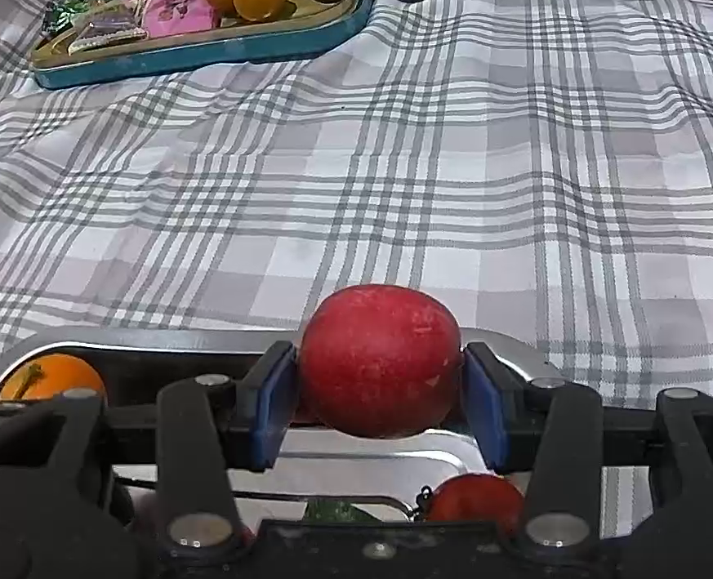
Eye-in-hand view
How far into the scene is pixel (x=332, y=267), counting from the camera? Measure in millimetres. Around 283 mm.
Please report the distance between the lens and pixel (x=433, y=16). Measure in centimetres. Somewhere near 43.3 cm.
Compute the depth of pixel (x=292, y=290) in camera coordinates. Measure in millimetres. Somewhere near 277 mm.
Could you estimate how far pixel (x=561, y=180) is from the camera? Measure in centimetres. It's roughly 29.0 cm from the lens.
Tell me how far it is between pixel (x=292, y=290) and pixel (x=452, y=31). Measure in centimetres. They're about 25.1 cm apart.
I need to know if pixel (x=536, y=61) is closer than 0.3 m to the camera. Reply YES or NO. NO.
